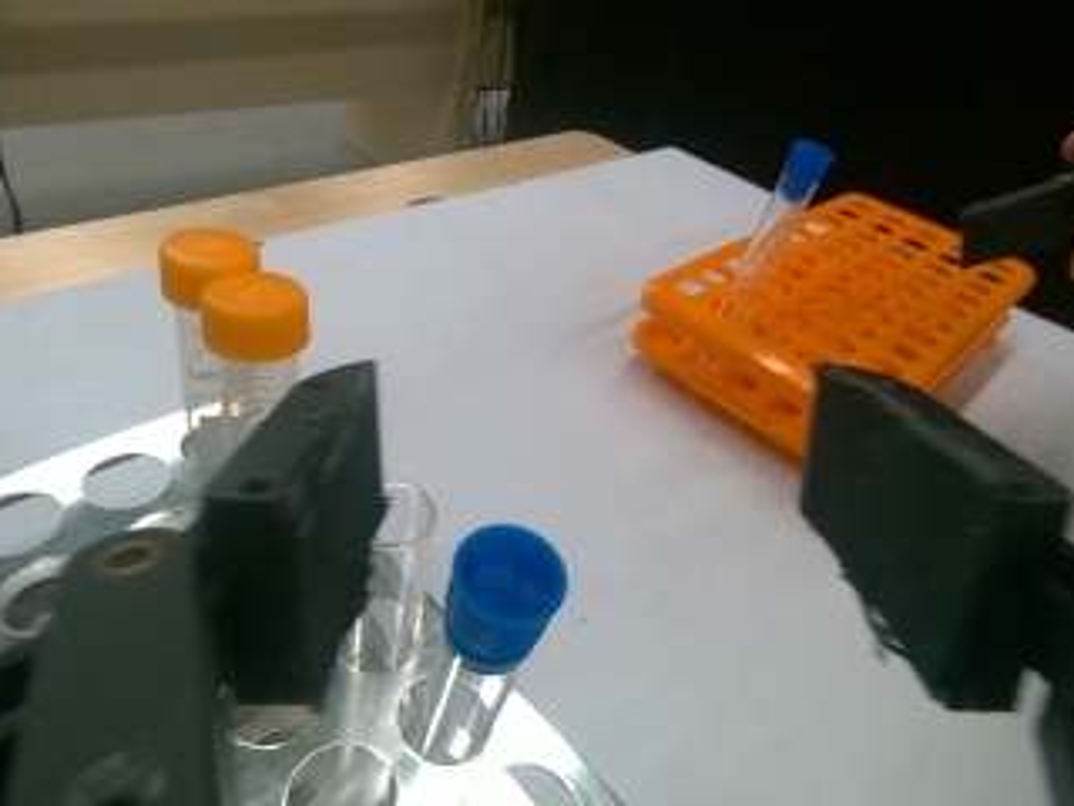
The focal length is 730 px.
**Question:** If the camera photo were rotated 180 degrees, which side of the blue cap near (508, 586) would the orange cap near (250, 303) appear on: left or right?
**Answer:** right

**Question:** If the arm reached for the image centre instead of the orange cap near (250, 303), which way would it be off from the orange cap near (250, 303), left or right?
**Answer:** right

